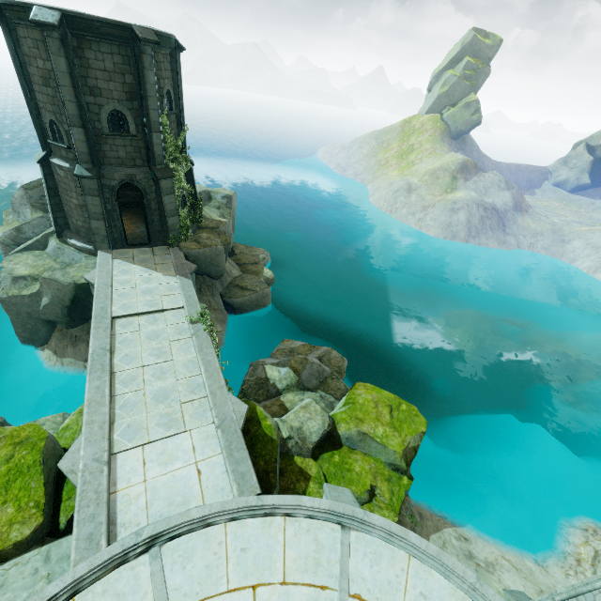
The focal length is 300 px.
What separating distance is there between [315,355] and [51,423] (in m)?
12.6

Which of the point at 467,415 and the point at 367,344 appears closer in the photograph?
the point at 467,415

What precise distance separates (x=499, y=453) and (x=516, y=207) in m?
40.4

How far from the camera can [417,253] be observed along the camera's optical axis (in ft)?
126

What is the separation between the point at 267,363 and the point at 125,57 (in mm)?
15386

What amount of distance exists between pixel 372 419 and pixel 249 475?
622 cm

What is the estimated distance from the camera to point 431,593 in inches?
272

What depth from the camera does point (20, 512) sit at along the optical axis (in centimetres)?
743

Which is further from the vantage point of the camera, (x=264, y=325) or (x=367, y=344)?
(x=367, y=344)

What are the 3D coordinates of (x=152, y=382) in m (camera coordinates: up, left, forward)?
(-2.84, 5.11, 10.39)

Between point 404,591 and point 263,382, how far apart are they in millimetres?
9524

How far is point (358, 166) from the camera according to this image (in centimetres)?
6097

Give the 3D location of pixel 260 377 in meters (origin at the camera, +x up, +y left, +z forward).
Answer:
(-3.94, 2.03, 15.28)

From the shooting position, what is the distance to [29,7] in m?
11.2

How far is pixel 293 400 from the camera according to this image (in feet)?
45.8

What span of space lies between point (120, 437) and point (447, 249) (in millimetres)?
40371

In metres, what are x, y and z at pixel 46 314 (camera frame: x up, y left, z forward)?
(-0.70, 13.06, 15.45)

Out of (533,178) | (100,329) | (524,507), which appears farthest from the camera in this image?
(533,178)

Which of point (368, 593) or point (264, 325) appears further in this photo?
point (264, 325)

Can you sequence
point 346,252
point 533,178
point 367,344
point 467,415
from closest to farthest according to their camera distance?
point 467,415 → point 367,344 → point 346,252 → point 533,178

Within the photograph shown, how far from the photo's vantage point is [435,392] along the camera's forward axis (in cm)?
2402

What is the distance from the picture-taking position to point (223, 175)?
62781 mm

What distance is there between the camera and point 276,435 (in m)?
10.8
